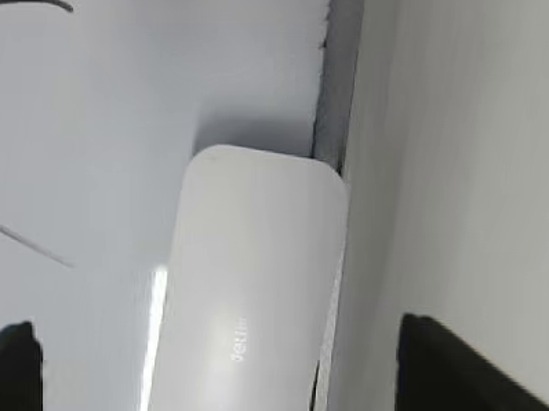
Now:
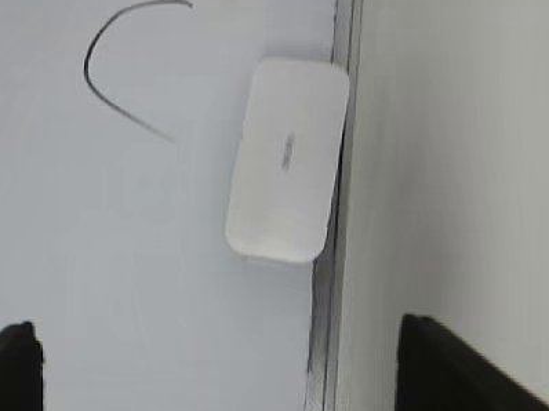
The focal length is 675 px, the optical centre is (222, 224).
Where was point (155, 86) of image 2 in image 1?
[19, 165]
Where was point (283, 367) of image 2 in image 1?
out of view
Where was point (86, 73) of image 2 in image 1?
out of view
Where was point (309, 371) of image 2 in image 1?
out of view
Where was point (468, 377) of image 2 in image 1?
on the gripper
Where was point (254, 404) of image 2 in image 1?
out of view
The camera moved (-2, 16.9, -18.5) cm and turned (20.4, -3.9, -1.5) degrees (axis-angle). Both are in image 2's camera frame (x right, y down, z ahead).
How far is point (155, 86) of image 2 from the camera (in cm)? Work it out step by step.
Match in image 1: (19, 165)
Lens distortion: small
Corrected for the turn = (19, 165) rotated by (-20.4, 3.9, 1.5) degrees = (61, 404)
Shift in y = 404 - 86 = 318 px
Pixels from centre = 404 - 224 = 180 px
Depth = (focal length * move down - pixels from centre * move ahead) / shift = (675 * 16.9 - 180 * (-18.5)) / 318 = (11407.5 - (-3330)) / 318 = 14737.5 / 318 = 46.3 cm
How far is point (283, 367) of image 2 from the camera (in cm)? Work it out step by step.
Match in image 1: out of view, so can't triangulate
Depth: about 41.2 cm
